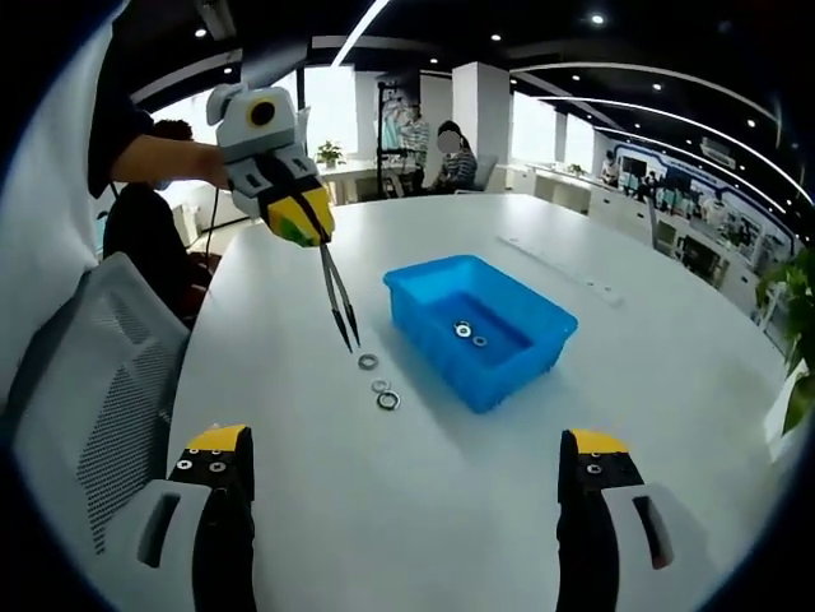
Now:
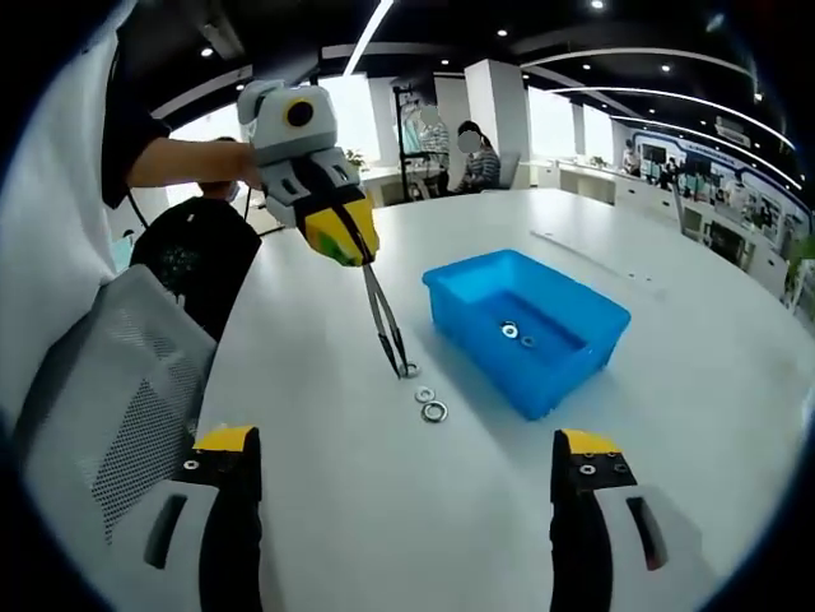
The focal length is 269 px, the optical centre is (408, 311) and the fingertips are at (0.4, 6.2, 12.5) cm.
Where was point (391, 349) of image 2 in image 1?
[345, 326]
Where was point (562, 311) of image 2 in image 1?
[514, 315]
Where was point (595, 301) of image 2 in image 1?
[545, 307]
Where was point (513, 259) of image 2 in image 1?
[472, 264]
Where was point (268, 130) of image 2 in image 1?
[233, 130]
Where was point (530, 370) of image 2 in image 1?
[479, 367]
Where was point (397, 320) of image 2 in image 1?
[351, 297]
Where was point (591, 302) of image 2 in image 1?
[541, 308]
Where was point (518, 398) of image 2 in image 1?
[467, 392]
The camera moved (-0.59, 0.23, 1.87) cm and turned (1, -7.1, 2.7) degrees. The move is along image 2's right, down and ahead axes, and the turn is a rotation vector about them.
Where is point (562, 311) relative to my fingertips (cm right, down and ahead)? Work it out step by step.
Same point in image 1: (514, 315)
Lens distortion: too large to triangulate
Estimated depth ≈ 23.9 cm
Right of the camera ≈ 15.4 cm
Down from the camera ≈ 0.0 cm
Offset = (right, down, depth) - fingertips = (15.4, 0.0, 23.9) - (0.4, 6.2, 12.5) = (15.0, -6.2, 11.4) cm
Is that point where the fingertips would close? no
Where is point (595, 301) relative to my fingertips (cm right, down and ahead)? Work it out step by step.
Same point in image 1: (545, 307)
Lens distortion: too large to triangulate
Estimated depth ≈ 19.9 cm
Right of the camera ≈ 16.7 cm
Down from the camera ≈ -0.9 cm
Offset = (right, down, depth) - fingertips = (16.7, -0.9, 19.9) - (0.4, 6.2, 12.5) = (16.3, -7.1, 7.4) cm
Is that point where the fingertips would close? no
